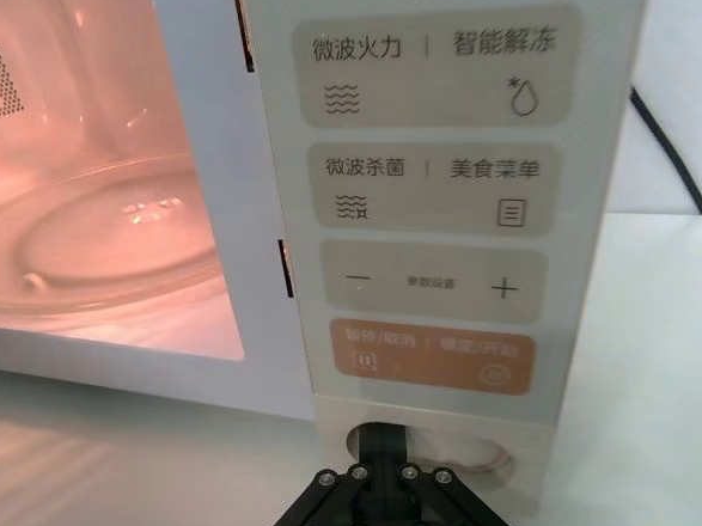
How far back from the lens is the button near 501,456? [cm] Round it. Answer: 15
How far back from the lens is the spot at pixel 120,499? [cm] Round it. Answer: 21
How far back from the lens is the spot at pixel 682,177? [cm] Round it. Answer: 37
